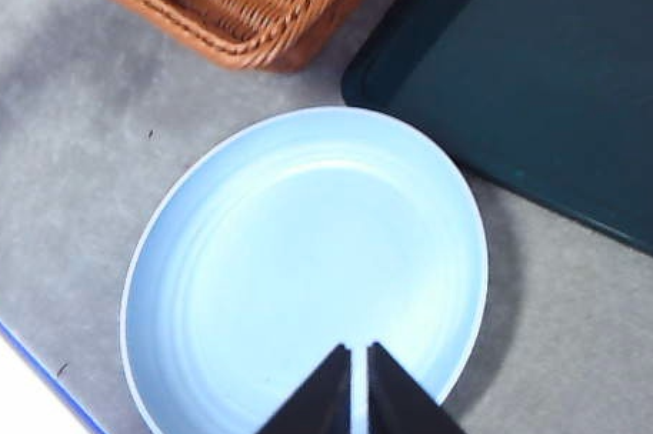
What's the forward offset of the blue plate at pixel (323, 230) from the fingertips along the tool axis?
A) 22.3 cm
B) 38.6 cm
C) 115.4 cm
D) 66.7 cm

A

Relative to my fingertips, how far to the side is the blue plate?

1.8 cm to the left

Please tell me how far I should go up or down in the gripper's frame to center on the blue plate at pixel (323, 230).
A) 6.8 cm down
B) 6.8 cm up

A

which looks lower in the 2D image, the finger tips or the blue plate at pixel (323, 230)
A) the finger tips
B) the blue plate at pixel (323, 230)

A

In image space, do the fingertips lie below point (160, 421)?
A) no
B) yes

A

